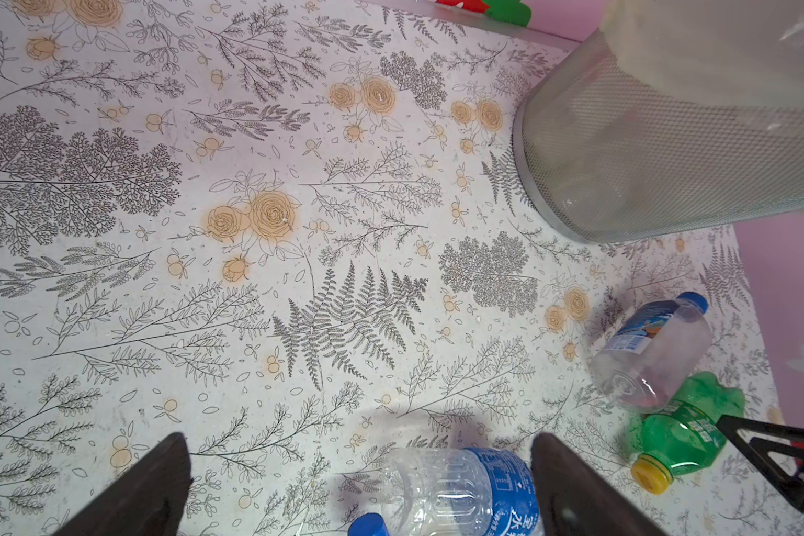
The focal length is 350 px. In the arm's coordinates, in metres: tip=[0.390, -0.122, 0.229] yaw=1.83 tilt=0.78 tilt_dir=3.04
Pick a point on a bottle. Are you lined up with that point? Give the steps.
Bottle: at (648, 358)
Where the gripper would land if lowered straight down: (279, 377)
Offset right in the image ≈ 0.368 m
Offset up in the image ≈ 0.012 m
Image right, in the arm's axes = (cos(yaw), sin(yaw)) = (cos(1.83), sin(1.83)) = (-0.256, 0.967)
Image up, in the arm's axes = (-sin(yaw), cos(yaw)) = (-0.967, -0.256)
Move = offset right × image right + offset up × image up = 0.368 × (-0.256, 0.967) + 0.012 × (-0.967, -0.256) = (-0.106, 0.353) m
Target = tip + move = (0.390, -0.122) + (-0.106, 0.353) = (0.284, 0.231) m
Distance to move = √((-0.106)² + 0.353²) = 0.369 m
Lined up (within 0.02 m)? 0.369 ≥ 0.02, so no
